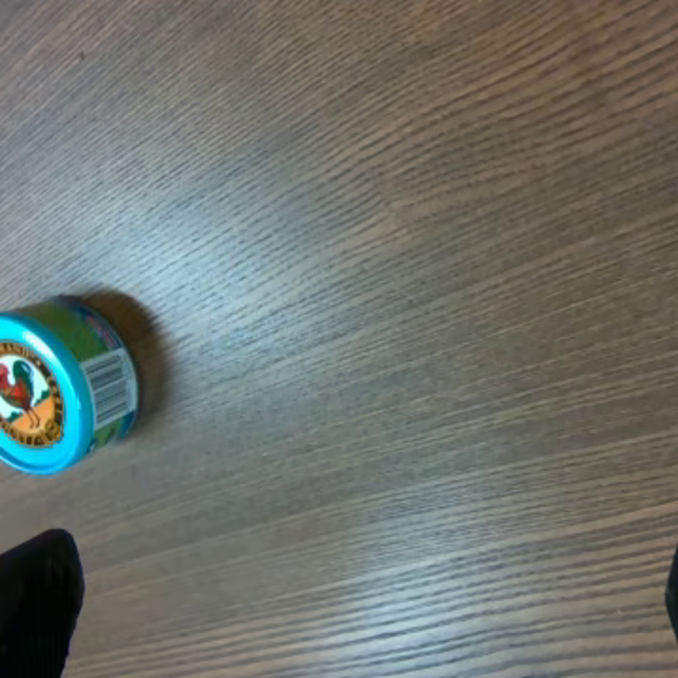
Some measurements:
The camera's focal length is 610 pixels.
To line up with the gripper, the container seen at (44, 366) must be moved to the right in this image.
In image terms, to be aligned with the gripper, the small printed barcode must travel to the right.
